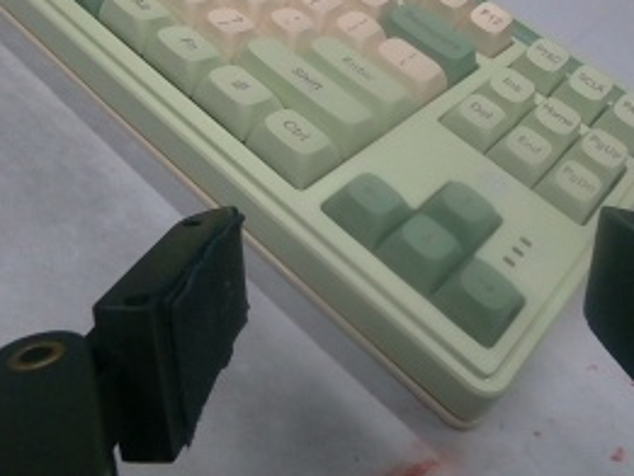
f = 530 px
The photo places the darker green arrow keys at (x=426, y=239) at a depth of 13.3 centimetres.
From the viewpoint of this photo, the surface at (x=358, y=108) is 15.7 centimetres away.
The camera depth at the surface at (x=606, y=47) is 28.5 centimetres.
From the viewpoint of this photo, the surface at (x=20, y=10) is 18.2 centimetres away.
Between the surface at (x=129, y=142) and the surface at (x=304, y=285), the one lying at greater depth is the surface at (x=129, y=142).
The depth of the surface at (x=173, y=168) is 16.3 centimetres.
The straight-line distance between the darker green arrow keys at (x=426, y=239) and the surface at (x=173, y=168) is 8.0 centimetres.
